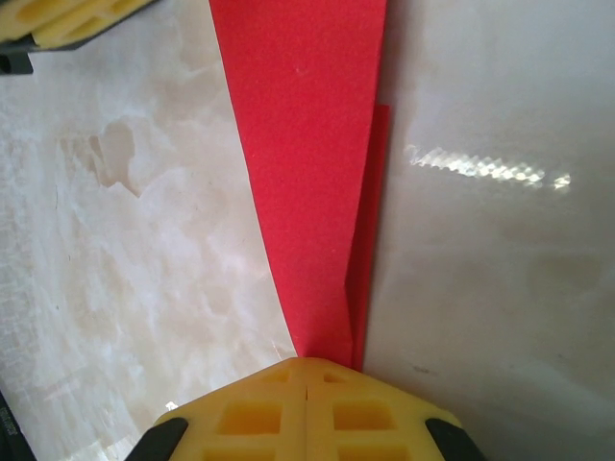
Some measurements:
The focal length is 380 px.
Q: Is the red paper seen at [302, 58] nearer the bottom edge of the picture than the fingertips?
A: No
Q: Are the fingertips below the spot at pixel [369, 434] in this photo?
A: No
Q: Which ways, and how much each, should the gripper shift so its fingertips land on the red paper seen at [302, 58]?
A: Left 0.002 m / up 0.071 m / forward 0.014 m
